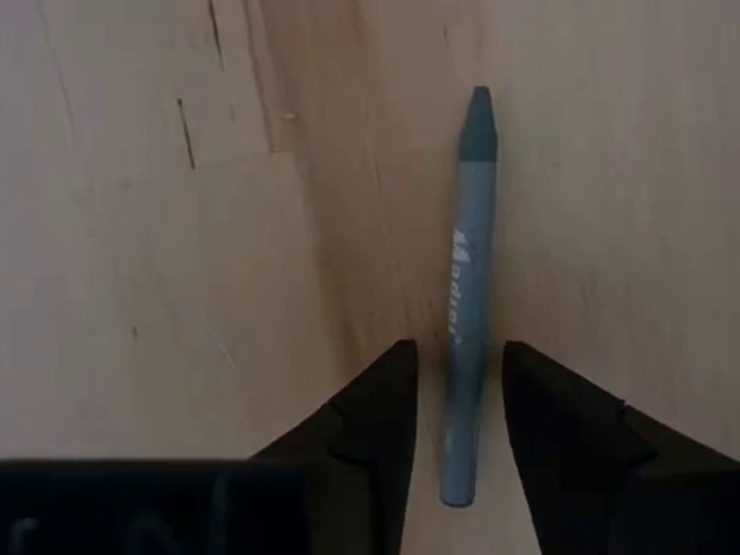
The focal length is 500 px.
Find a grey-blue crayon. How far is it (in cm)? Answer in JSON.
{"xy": [466, 293], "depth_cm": 10.8}
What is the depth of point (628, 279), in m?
0.113
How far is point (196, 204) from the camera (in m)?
0.105
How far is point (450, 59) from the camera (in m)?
0.104
